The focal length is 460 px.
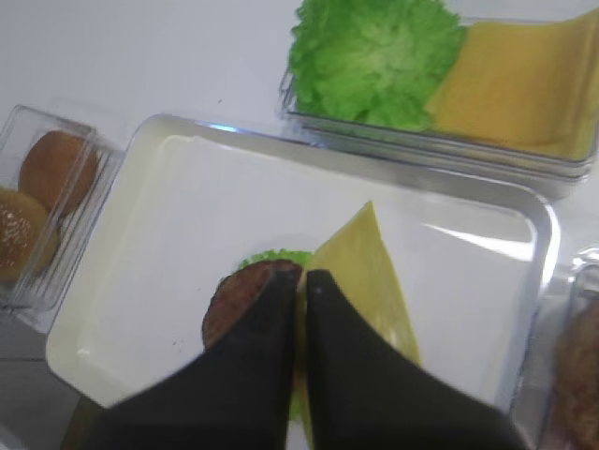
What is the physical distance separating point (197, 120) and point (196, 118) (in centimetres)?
2.7

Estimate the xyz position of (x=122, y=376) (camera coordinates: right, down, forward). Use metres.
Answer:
(-0.153, 0.141, 0.392)

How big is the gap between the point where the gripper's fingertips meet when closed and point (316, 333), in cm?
3.4

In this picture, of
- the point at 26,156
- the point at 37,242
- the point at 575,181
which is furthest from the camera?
the point at 26,156

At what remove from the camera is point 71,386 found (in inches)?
14.94

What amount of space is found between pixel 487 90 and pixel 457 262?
0.369 ft

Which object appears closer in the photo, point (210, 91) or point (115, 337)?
point (115, 337)

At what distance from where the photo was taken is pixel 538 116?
0.270 meters

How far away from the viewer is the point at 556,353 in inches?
8.74

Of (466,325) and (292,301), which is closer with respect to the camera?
(292,301)

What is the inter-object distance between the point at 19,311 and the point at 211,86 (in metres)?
0.285

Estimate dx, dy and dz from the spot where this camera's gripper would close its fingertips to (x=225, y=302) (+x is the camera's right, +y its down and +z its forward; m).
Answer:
(-0.053, 0.039, 0.197)

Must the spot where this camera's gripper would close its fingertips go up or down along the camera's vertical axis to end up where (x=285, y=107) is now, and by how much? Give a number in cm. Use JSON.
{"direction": "up", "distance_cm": 9.7}

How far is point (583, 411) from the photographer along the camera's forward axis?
21.2cm

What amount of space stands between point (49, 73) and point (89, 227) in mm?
240

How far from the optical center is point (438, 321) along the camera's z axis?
0.300 meters

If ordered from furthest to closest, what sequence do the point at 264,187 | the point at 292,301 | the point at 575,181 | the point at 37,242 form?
the point at 37,242 > the point at 264,187 > the point at 575,181 > the point at 292,301

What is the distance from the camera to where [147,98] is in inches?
19.01

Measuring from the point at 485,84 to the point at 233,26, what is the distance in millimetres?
270

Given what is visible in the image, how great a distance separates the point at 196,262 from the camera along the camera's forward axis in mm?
396

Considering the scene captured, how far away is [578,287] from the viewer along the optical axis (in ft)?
0.762

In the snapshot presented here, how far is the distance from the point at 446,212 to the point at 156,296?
254mm

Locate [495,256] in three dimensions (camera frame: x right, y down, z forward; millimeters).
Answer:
(125, 29, 297)

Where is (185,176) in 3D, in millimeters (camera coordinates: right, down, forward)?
(-109, -32, 429)

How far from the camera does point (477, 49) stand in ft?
1.010

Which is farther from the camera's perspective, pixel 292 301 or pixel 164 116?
pixel 164 116

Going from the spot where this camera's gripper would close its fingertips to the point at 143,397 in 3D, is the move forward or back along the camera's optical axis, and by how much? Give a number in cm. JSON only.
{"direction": "back", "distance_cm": 6.3}
